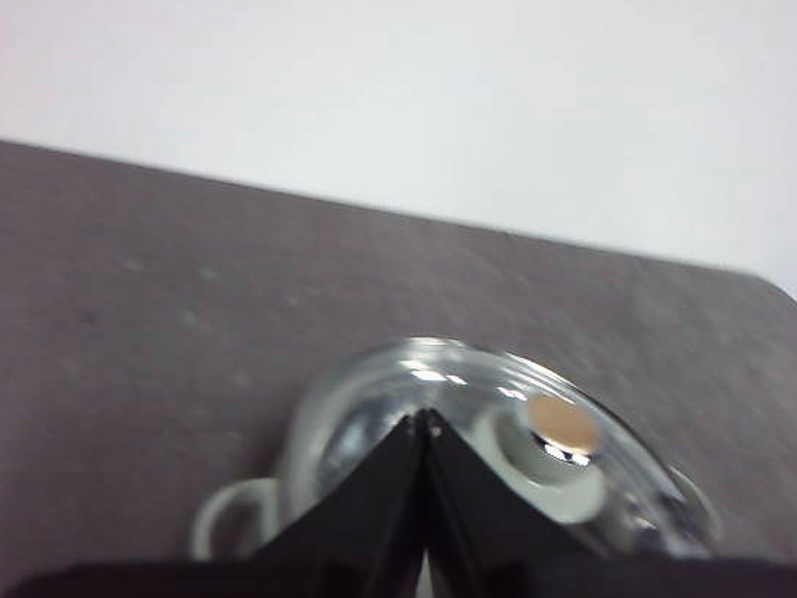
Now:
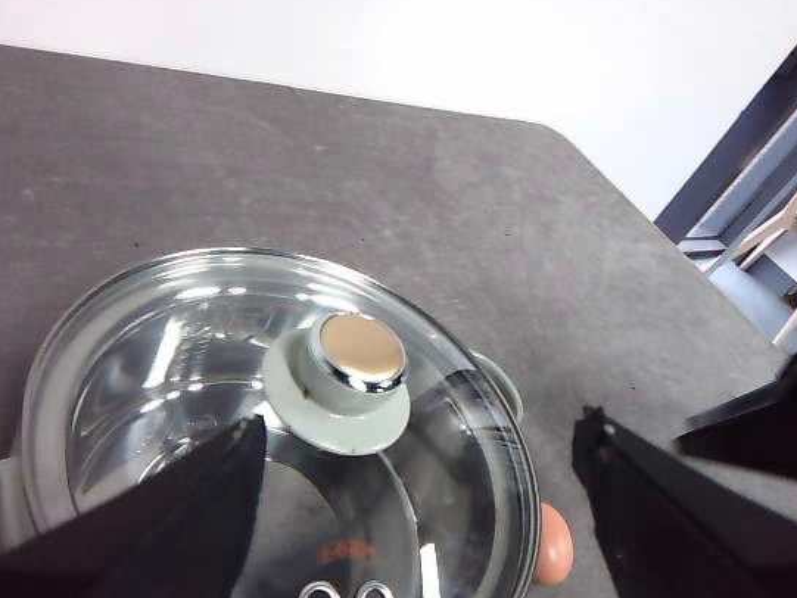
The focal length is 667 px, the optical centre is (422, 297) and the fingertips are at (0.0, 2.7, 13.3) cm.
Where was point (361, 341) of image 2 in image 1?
[562, 418]
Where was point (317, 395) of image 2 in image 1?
[519, 462]
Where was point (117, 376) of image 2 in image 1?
[359, 437]
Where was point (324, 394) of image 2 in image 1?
[526, 459]
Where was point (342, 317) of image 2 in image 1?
[547, 398]
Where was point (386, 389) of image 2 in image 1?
[581, 465]
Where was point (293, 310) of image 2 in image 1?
[498, 402]
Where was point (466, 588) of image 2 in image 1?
out of view
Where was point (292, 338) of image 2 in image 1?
[501, 412]
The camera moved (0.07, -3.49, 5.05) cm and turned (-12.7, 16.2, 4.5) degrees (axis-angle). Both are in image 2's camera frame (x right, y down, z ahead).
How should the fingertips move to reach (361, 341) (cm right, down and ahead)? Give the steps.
In image 1: (562, 418)
Lens distortion: small
With the camera's turn undone = (562, 418) rotated by (12.7, -16.2, -4.5) degrees = (373, 264)
Parallax in y = 264 − 341 = -77 px
Pixels from centre = 264 − 297 = -33 px
Depth = (focal length × move down − pixels from centre × move ahead) ÷ parallax = (667 × (-3.49) − (-33) × 5.05) ÷ (-77) = (-2327.83 − (-166.65)) ÷ (-77) = -2161.18 ÷ (-77) = 28.1 cm
Right of the camera = (x − centre x) × depth ÷ focal length = (361 − 422) × 28.1 ÷ 667 = -2.6 cm
Down from the camera = (y − centre y) × depth ÷ focal length = (341 − 297) × 28.1 ÷ 667 = 1.9 cm
Offset = (right, down, depth) − fingertips = (-2.6, 1.9, 28.1) − (0.0, 2.7, 13.3) = (-2.6, -0.8, 14.8) cm
Is that point where the fingertips would close? no
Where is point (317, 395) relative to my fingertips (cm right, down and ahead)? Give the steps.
In image 1: (519, 462)
Lens distortion: small
With the camera's turn undone = (519, 462) rotated by (12.7, -16.2, -4.5) degrees = (335, 309)
Parallax in y = 309 − 395 = -86 px
Pixels from centre = 309 − 297 = 12 px
Depth = (focal length × move down − pixels from centre × move ahead) ÷ parallax = (667 × (-3.49) − 12 × 5.05) ÷ (-86) = (-2327.83 − 60.6) ÷ (-86) = -2388.43 ÷ (-86) = 27.8 cm
Right of the camera = (x − centre x) × depth ÷ focal length = (317 − 422) × 27.8 ÷ 667 = -4.4 cm
Down from the camera = (y − centre y) × depth ÷ focal length = (395 − 297) × 27.8 ÷ 667 = 4.1 cm
Offset = (right, down, depth) − fingertips = (-4.4, 4.1, 27.8) − (0.0, 2.7, 13.3) = (-4.4, 1.4, 14.5) cm
Is that point where the fingertips would close? no
